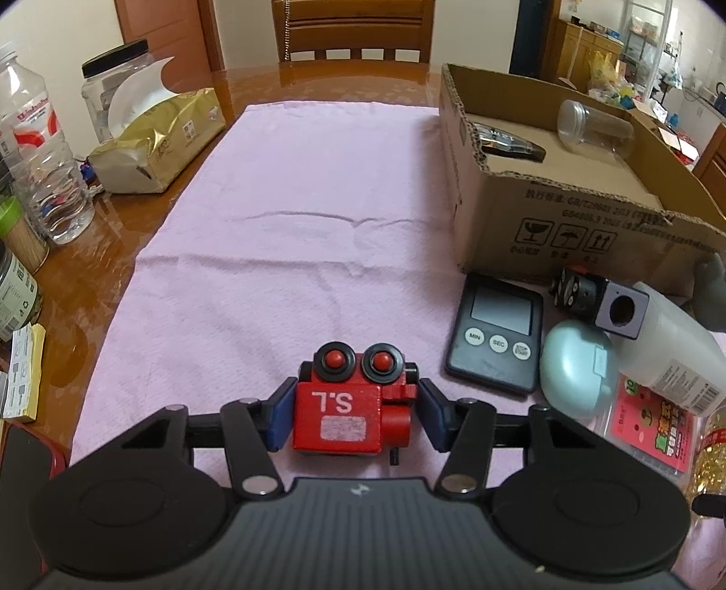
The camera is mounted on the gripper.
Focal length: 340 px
What's the z-distance of the surface at (513, 213) from the camera in centimeters? A rough figure will do. Leave out the unit.
16

For this image, determine the depth of the surface at (325, 23). (in centimeters) A rough figure will do. Leave out the unit.
62

From where the camera sits, does the surface at (562, 52) lie nearer than the surface at (312, 103)?
no

